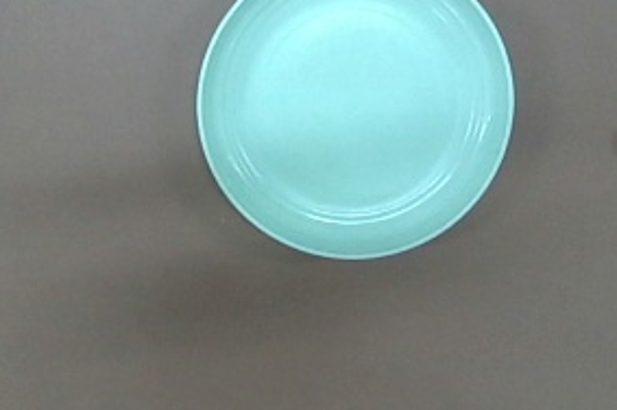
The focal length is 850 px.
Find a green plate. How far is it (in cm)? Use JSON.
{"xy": [356, 86], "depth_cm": 54.6}
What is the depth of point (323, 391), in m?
0.587
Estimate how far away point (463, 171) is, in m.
0.544
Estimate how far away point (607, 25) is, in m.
0.544
